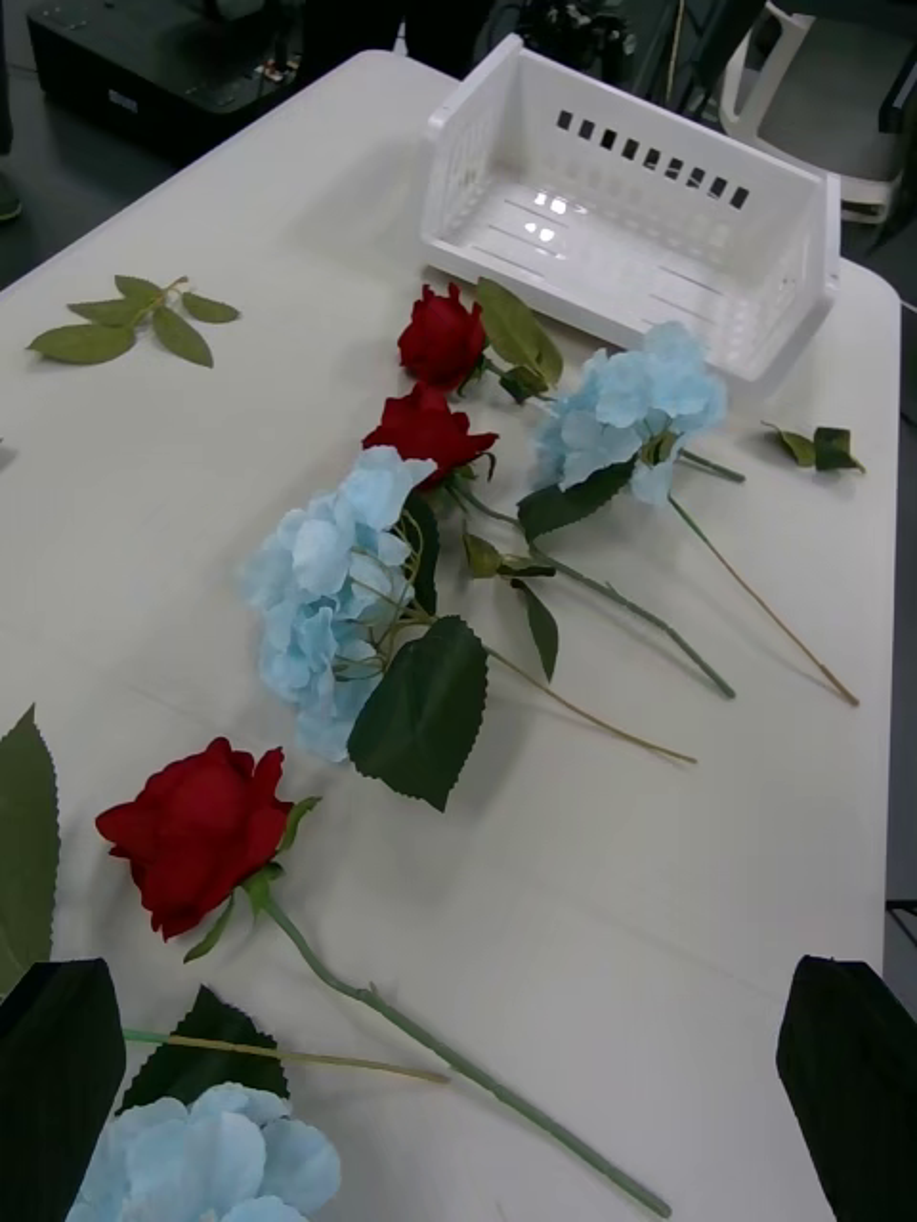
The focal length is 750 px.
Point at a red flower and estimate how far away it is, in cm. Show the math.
Position in the image: (191, 833)
Edge pixels: (164, 769), (246, 878)
Span in pixels = √((246 - 164)² + (878 - 769)²) = 136 px
Actual span ≈ 6.2 cm
Depth = focal length · actual span / span in pixels = 750 · 6.2 / 136 = 34.2 cm
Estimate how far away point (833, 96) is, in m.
1.70
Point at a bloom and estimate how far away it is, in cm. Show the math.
Position in the image: (425, 422)
Edge pixels: (384, 406), (464, 465)
Span in pixels = √((464 - 384)² + (465 - 406)²) = 99 px
Actual span ≈ 6.6 cm
Depth = focal length · actual span / span in pixels = 750 · 6.6 / 99 = 50.0 cm
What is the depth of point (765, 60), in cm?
178.5
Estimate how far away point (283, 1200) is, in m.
0.26
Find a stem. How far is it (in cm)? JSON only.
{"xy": [272, 905], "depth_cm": 36.5}
